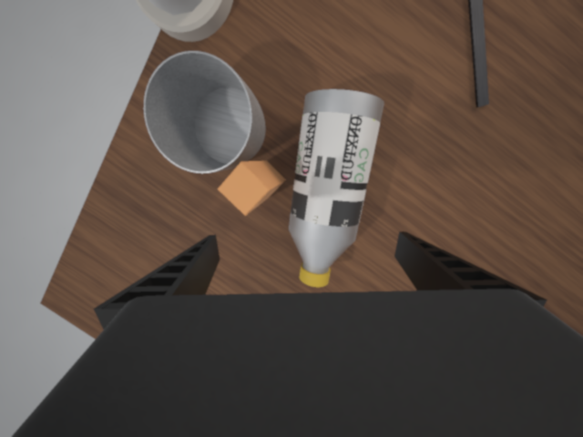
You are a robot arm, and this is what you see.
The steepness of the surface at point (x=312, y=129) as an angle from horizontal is 42°.
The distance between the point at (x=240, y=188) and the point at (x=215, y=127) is 0.108 m.
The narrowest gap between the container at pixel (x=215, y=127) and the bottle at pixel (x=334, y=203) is 0.034 m.
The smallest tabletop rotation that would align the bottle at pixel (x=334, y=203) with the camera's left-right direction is 83°.
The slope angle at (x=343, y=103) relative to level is 3°.
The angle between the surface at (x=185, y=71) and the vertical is 2°.
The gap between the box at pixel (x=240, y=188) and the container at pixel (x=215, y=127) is 0.007 m.
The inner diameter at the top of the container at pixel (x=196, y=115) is 0.082 m.
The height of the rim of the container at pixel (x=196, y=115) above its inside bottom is 0.065 m.
